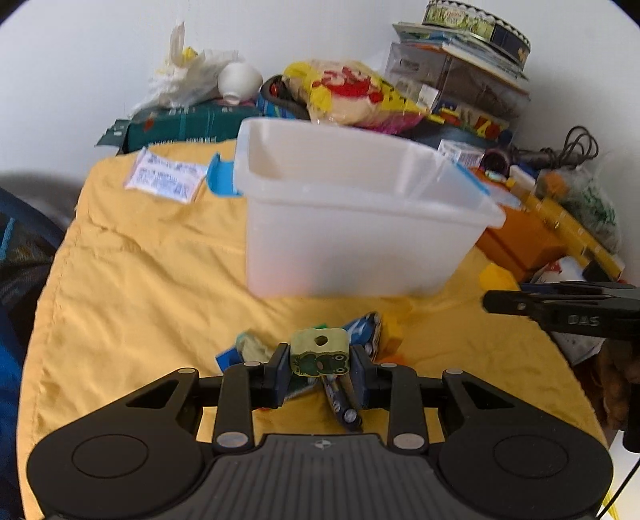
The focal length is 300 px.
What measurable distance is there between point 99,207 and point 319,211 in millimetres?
331

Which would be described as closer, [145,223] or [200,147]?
[145,223]

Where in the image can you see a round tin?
[476,24]

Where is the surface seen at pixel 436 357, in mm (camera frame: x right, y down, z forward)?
(125, 79, 293)

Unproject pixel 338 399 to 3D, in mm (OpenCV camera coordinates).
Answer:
(16, 92, 224)

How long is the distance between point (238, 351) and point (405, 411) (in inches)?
7.56

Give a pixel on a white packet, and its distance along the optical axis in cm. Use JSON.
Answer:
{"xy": [164, 178], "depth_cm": 38.2}

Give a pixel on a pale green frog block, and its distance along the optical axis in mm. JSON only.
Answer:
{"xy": [320, 352], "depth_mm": 135}

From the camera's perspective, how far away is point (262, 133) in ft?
1.05

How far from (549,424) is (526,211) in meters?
0.53

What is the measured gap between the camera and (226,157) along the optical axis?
449 millimetres

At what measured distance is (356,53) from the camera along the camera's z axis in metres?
0.60

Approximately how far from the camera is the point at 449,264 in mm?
317

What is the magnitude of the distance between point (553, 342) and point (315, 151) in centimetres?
46.6

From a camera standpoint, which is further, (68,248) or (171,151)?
(171,151)

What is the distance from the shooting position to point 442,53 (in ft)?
1.38

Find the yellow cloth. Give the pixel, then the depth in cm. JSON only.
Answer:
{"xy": [140, 279], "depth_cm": 26.9}

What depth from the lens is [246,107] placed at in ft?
1.70

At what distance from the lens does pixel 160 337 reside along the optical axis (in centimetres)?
24.1

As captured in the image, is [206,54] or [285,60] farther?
[285,60]

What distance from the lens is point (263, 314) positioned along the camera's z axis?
0.953 ft

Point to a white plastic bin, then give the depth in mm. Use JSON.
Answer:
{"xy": [352, 224], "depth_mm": 246}
